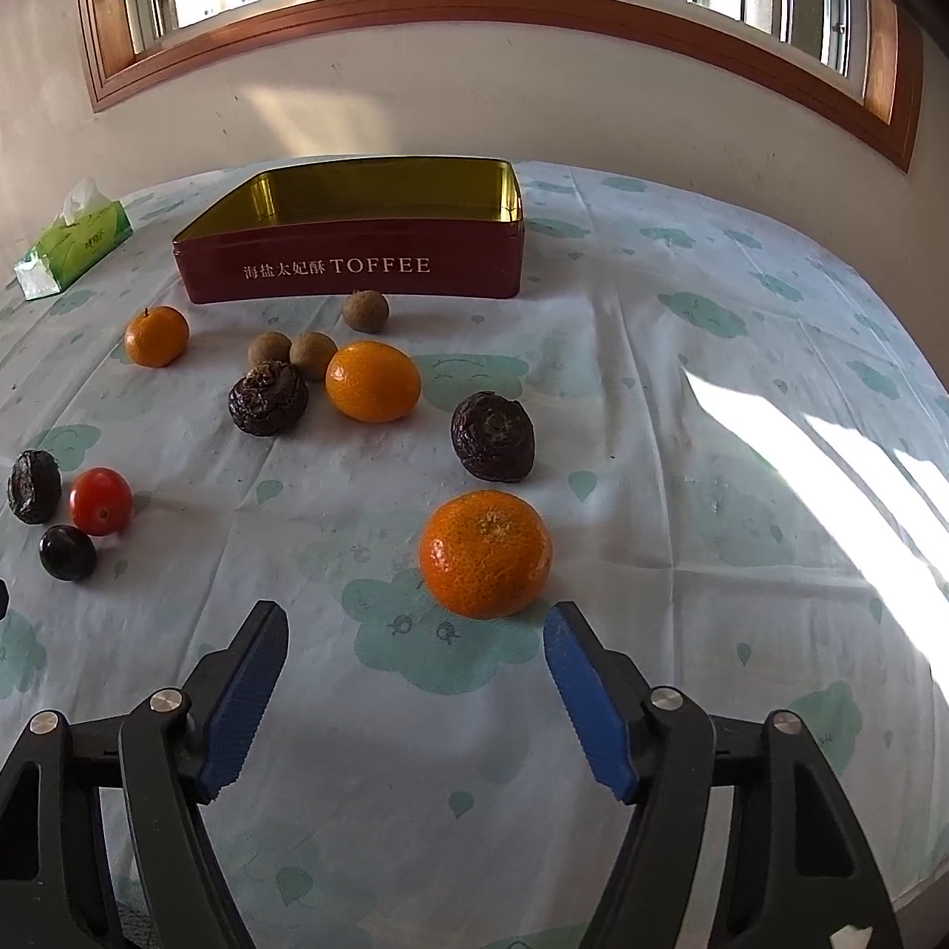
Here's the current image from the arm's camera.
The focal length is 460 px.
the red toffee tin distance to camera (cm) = 21.7
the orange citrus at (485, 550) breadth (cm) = 4.0
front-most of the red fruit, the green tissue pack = red fruit
